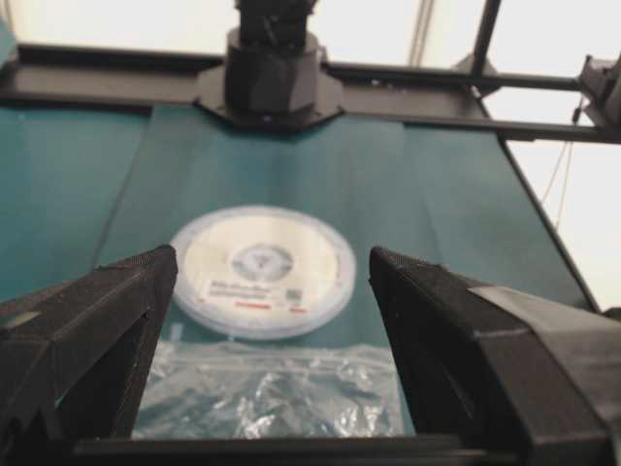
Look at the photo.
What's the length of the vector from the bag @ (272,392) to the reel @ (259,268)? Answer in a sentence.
The distance separating the bag @ (272,392) and the reel @ (259,268) is roughly 135 millimeters.

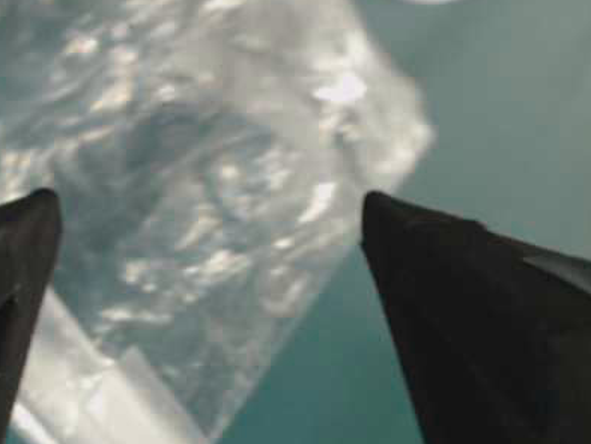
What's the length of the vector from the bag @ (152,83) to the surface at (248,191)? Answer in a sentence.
The distance separating the bag @ (152,83) and the surface at (248,191) is roughly 54 millimeters.

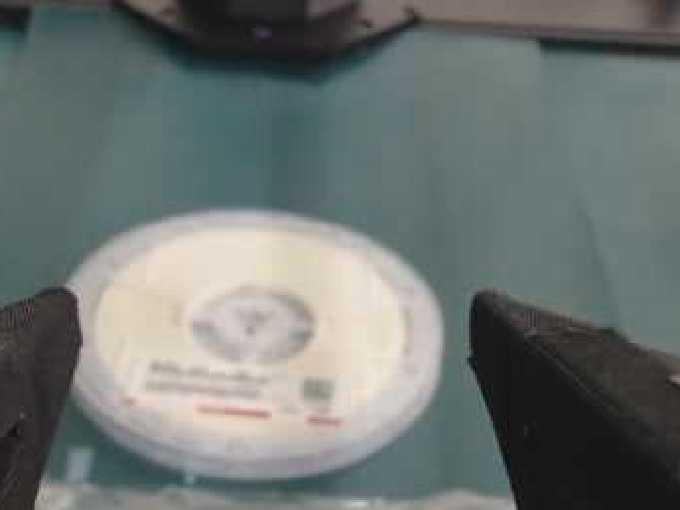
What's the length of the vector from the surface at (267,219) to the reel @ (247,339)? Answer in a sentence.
The distance separating the surface at (267,219) and the reel @ (247,339) is roughly 91 millimeters.

